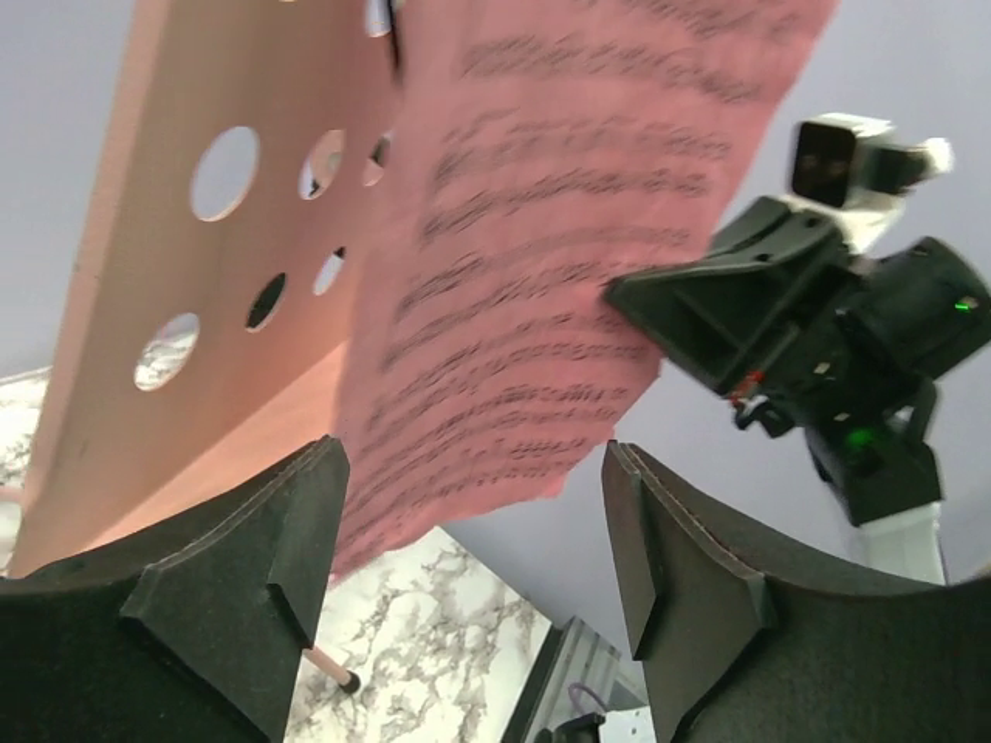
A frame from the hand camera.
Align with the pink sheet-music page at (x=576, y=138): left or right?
The pink sheet-music page at (x=576, y=138)? right.
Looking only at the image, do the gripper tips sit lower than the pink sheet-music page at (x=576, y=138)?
Yes.
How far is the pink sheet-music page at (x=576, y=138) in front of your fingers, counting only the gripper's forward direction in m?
The pink sheet-music page at (x=576, y=138): 0.114 meters.
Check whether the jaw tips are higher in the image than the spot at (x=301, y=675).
Yes.
